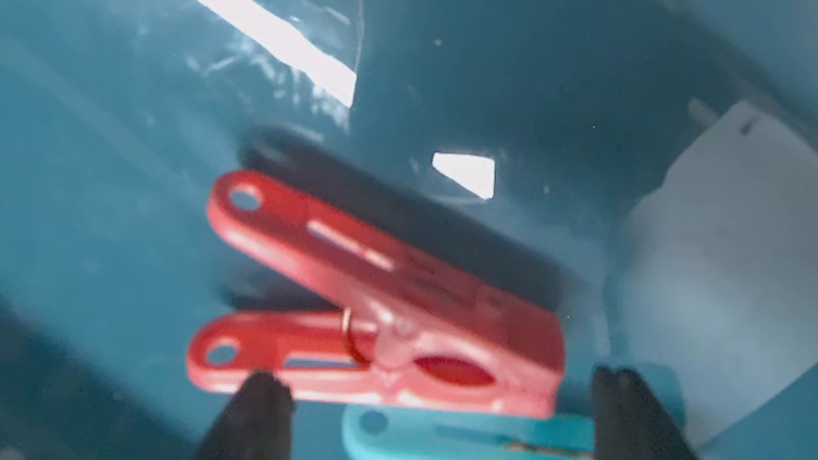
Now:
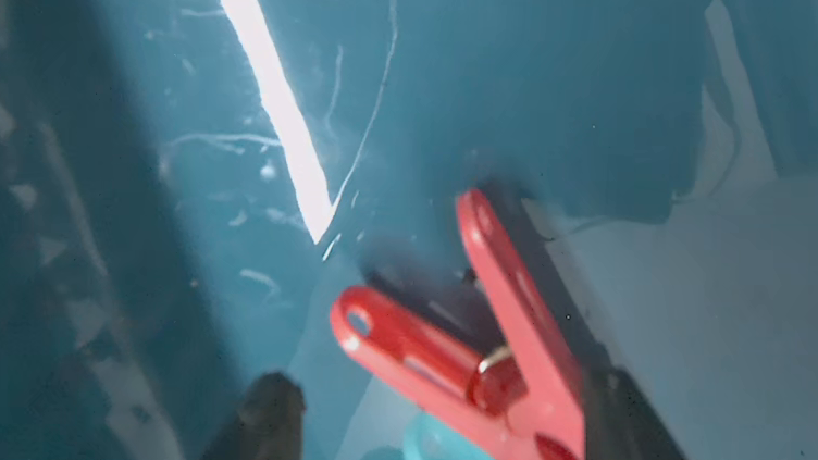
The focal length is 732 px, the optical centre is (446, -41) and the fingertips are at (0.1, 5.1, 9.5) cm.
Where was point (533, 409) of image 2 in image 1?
[414, 332]
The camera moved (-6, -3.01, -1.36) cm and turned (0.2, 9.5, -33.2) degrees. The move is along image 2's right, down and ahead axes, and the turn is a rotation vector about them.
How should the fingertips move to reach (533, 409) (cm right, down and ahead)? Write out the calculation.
Match in image 1: (414, 332)
Lens distortion: small
Corrected for the turn = (414, 332) rotated by (-0.2, -9.5, 33.2) degrees = (85, 235)
Shift in x = 85 - 533 = -448 px
Pixels from centre = 85 - 446 = -361 px
Depth = (focal length * move right - pixels from centre * move ahead) / shift = (732 * (-6) - (-361) * (-1.36)) / (-448) = (-4392 - 490.96) / (-448) = -4882.96 / (-448) = 10.9 cm
Right of the camera ≈ 1.3 cm
Down from the camera ≈ 6.2 cm
From the fingertips = (right, down, depth) - fingertips = (1.3, 6.2, 10.9) - (0.1, 5.1, 9.5) = (1.2, 1.1, 1.4) cm
Between the fingers? maybe
